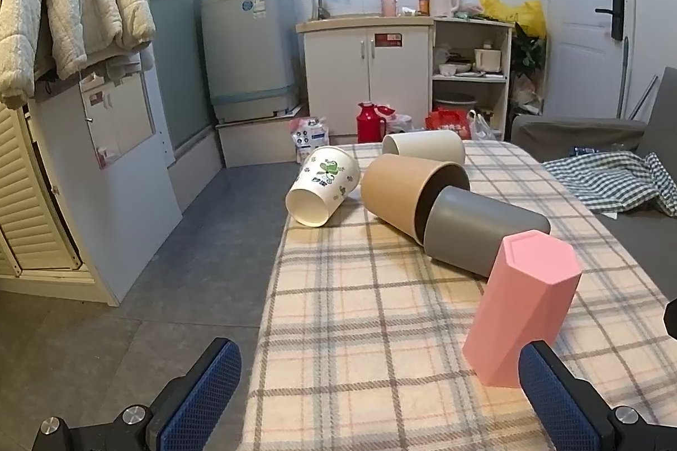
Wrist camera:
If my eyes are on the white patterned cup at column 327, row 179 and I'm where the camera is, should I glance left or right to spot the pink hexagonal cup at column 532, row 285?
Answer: Right.
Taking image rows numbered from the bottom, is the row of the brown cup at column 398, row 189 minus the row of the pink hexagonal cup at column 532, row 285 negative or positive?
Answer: Positive.
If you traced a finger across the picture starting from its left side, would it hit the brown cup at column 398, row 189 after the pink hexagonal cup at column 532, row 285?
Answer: No.
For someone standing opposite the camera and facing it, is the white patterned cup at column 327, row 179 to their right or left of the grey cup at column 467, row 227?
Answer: Right.
